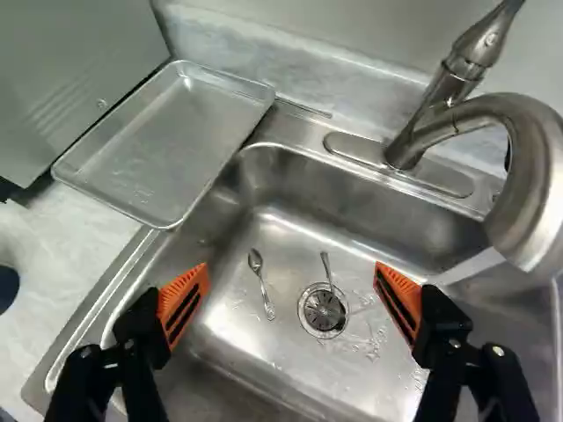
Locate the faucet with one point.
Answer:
(528, 211)

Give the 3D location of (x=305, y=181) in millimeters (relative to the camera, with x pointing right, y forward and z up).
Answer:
(31, 416, 77)

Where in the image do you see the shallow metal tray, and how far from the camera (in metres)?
[167,141], 0.363 metres

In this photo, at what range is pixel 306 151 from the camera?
37.1cm

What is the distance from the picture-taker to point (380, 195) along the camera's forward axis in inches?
14.48

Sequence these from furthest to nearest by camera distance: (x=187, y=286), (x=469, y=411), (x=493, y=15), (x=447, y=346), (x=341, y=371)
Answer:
(x=341, y=371) > (x=469, y=411) > (x=493, y=15) > (x=187, y=286) > (x=447, y=346)

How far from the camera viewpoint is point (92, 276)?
27.1 centimetres

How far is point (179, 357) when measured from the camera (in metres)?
0.367

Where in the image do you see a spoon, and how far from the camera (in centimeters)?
(262, 281), 48.0 centimeters

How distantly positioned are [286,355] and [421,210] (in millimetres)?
380

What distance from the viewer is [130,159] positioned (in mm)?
343

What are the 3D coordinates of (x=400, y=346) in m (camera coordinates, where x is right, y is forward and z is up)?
(0.232, 0.437, -0.265)

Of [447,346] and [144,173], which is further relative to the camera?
[144,173]

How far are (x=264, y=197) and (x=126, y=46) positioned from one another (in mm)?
348

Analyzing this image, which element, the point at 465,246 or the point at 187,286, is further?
the point at 465,246

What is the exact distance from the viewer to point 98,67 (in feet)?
1.006

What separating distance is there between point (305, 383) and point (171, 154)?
492 mm

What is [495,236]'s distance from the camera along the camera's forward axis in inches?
5.10

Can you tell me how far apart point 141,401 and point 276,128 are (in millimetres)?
392

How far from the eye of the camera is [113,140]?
35.5 cm
